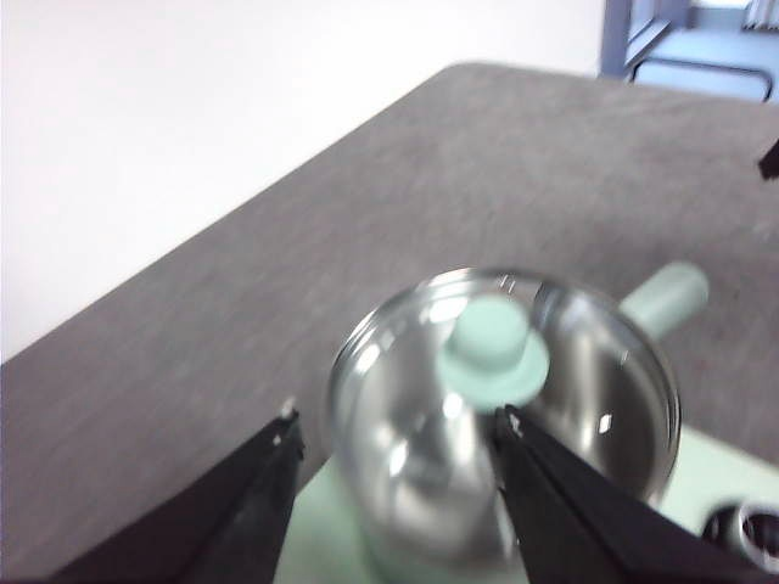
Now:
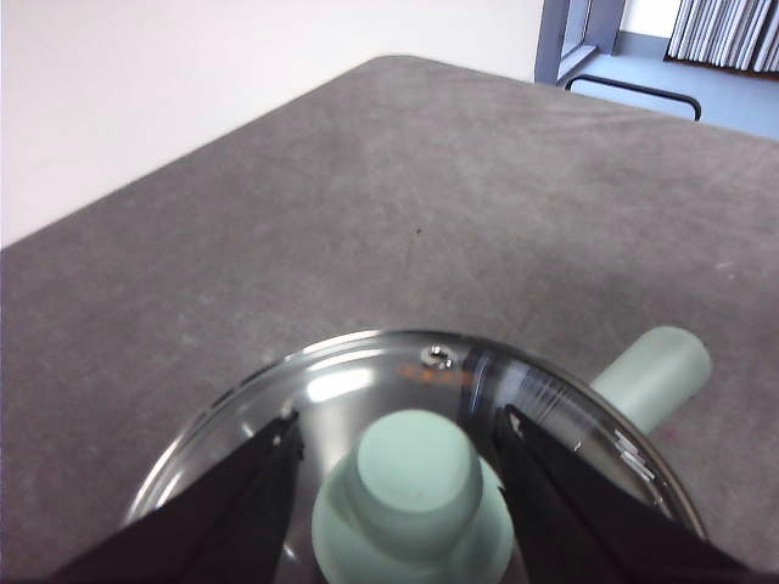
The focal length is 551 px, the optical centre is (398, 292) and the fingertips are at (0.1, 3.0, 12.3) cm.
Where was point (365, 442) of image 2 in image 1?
[463, 316]
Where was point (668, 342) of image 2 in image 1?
[675, 275]
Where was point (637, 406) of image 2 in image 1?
[648, 319]
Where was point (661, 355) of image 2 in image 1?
[669, 285]
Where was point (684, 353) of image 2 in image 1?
[687, 283]
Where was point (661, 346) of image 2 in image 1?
[670, 279]
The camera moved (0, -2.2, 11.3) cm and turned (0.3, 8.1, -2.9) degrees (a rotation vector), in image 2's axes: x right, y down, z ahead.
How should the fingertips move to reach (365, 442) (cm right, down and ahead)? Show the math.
In image 1: (463, 316)
Lens distortion: small
Corrected for the turn = (463, 316) rotated by (-0.3, -8.1, 2.9) degrees = (383, 320)
Parallax in y = 320 − 442 = -122 px
Pixels from centre = 320 − 292 = 28 px
Depth = (focal length × move down − pixels from centre × move ahead) ÷ parallax = (551 × (-2.2) − 28 × 11.3) ÷ (-122) = (-1212.2 − 316.4) ÷ (-122) = -1528.6 ÷ (-122) = 12.5 cm
Right of the camera = (x − centre x) × depth ÷ focal length = (365 − 398) × 12.5 ÷ 551 = -0.7 cm
Down from the camera = (y − centre y) × depth ÷ focal length = (442 − 292) × 12.5 ÷ 551 = 3.4 cm
Offset = (right, down, depth) − fingertips = (-0.7, 3.4, 12.5) − (0.1, 3.0, 12.3) = (-0.8, 0.4, 0.2) cm
Would closing now pinch that exact spot? yes
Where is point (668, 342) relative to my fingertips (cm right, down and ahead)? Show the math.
In image 1: (675, 275)
Lens distortion: small
Corrected for the turn = (675, 275) rotated by (-0.3, -8.1, 2.9) degrees = (584, 290)
Parallax in x = 584 − 668 = -84 px
Pixels from centre = 584 − 398 = 186 px
Depth = (focal length × move right − pixels from centre × move ahead) ÷ parallax = (551 × 0 − 186 × 11.3) ÷ (-84) = (0 − 2101.8) ÷ (-84) = -2101.8 ÷ (-84) = 25.0 cm
Right of the camera ≈ 12.1 cm
Down from the camera ≈ 2.2 cm
Offset = (right, down, depth) − fingertips = (12.1, 2.2, 25.0) − (0.1, 3.0, 12.3) = (12.0, -0.8, 12.7) cm
Would closing now pinch that exact spot? no
